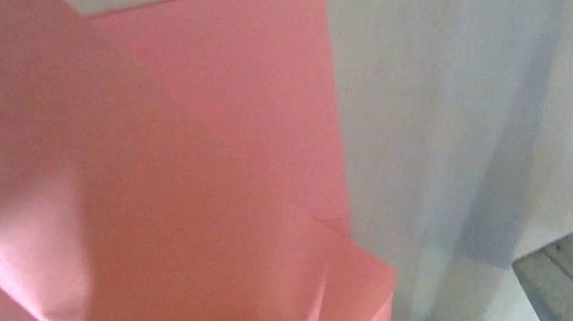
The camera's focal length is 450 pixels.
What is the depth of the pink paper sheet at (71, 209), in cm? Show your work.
Actual span: about 3.4 cm
Opposite edges: (4, 290), (165, 96)
Apparent span = sqrt((165 - 4)^2 + (290 - 96)^2) = 252 px
Distance from the camera = focal length * actual span / apparent span = 450 * 3.4 / 252 = 6.1 cm
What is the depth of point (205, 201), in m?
0.076
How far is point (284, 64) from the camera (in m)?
0.082
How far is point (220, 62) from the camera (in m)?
0.072
